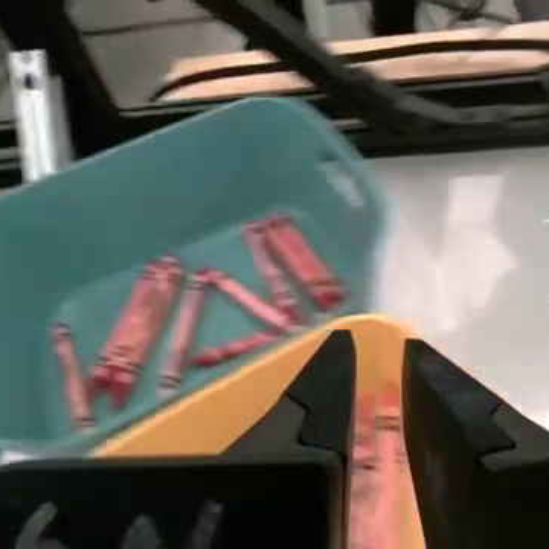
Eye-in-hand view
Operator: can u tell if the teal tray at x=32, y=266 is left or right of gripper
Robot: Left, I think.
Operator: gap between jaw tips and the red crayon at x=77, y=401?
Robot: Approximately 0.205 m.
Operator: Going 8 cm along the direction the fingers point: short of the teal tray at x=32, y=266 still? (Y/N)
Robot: Y
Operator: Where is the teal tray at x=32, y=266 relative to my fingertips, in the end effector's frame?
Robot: The gripper should go 0.178 m left, 0.036 m down and 0.164 m forward.
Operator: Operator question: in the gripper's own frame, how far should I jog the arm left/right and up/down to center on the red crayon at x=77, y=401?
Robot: Go 0.140 m left and 0.093 m down.
